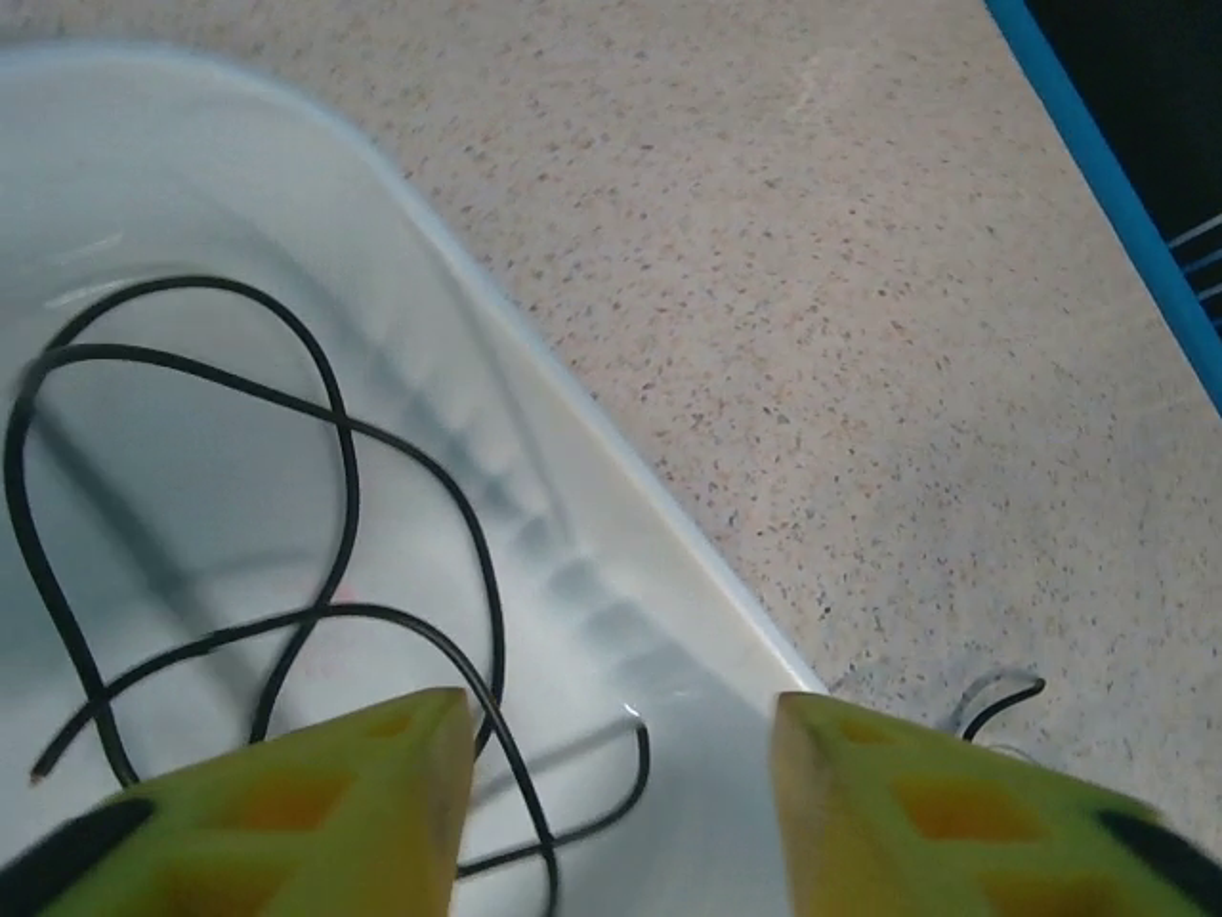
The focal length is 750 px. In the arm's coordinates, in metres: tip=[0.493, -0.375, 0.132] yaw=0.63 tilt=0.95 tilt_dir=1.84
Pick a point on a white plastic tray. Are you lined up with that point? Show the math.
White plastic tray: at (573, 497)
Spot straight below the gripper: (429, 747)
Error right in the image ≈ 0.022 m
Error up in the image ≈ 0.057 m
Image right, in the arm's axes = (cos(yaw), sin(yaw)) = (cos(0.63), sin(0.63)) = (0.808, 0.589)
Image up, in the arm's axes = (-sin(yaw), cos(yaw)) = (-0.589, 0.808)
Move = error right × image right + error up × image up = 0.022 × (0.808, 0.589) + 0.057 × (-0.589, 0.808) = (-0.016, 0.059) m
New position = tip + move = (0.493, -0.375) + (-0.016, 0.059) = (0.477, -0.316) m
Length of the move = √((-0.016)² + 0.059²) = 0.061 m
Lined up (within 0.02 m)? 0.061 ≥ 0.02, so no
